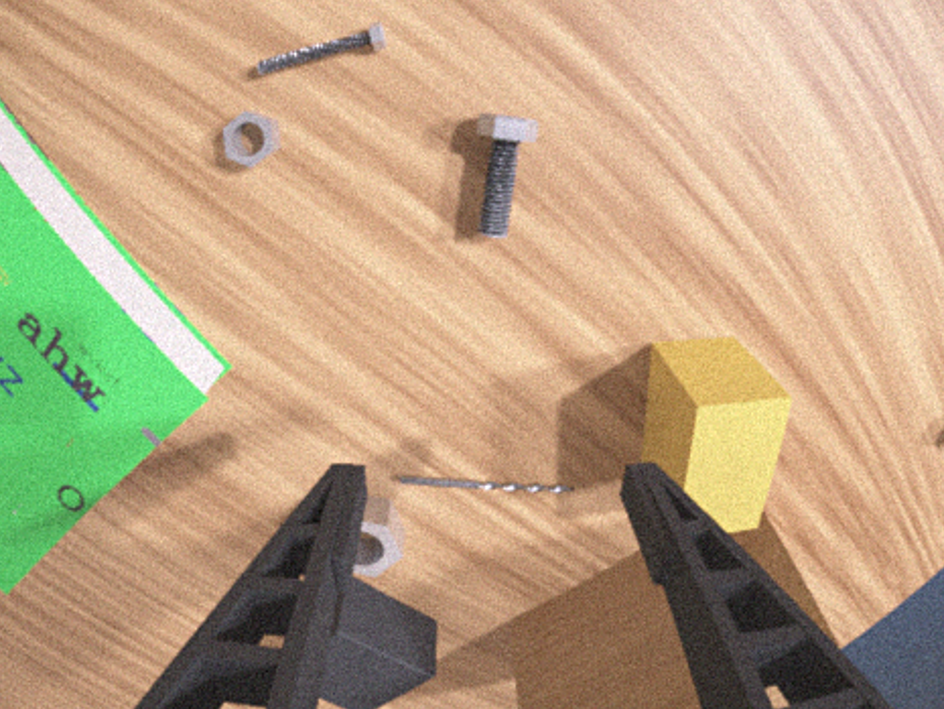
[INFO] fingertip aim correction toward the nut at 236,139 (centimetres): 6.4 left, 6.4 up
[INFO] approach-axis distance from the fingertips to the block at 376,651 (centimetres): 3.2
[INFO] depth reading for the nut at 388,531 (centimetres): 17.4
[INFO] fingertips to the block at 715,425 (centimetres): 6.0
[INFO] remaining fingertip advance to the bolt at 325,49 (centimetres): 5.1
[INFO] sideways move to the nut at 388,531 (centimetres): 2.8 left
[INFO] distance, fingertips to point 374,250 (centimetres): 7.2
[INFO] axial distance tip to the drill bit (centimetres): 5.7
